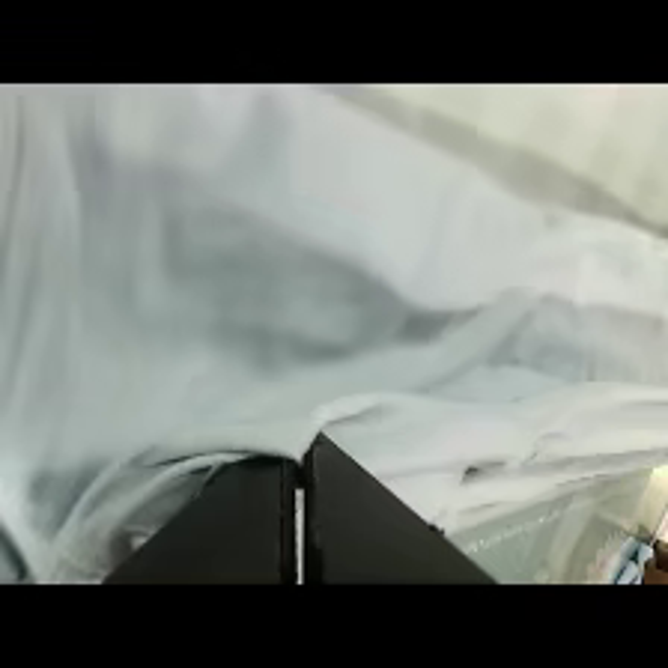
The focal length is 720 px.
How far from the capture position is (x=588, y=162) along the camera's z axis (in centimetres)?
37.9

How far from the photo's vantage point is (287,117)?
8.98 inches

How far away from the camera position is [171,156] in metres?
0.205

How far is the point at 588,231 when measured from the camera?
0.399 m

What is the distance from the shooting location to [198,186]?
21.5 cm

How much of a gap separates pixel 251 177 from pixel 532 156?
16.9cm

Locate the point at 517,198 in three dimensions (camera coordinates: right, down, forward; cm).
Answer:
(9.8, -7.0, 34.1)

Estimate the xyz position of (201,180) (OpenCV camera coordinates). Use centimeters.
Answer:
(-3.3, -5.0, 21.5)

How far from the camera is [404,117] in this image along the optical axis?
26.6 cm

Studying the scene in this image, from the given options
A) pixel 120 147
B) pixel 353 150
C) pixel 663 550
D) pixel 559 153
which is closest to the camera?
pixel 120 147

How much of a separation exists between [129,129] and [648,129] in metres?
0.336

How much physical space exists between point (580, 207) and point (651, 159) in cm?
8.3

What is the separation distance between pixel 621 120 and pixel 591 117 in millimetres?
34

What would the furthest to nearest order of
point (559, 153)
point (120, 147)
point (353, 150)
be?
point (559, 153) > point (353, 150) > point (120, 147)

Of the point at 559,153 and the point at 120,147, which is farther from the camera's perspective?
the point at 559,153

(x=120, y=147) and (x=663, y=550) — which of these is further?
(x=663, y=550)

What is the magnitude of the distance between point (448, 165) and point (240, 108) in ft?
0.369

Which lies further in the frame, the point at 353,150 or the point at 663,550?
the point at 663,550

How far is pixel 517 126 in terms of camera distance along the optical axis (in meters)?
0.321

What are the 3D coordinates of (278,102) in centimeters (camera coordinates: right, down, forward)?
(-1.0, -7.6, 22.3)

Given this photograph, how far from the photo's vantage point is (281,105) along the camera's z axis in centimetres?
22.4

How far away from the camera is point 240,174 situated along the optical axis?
0.733 feet
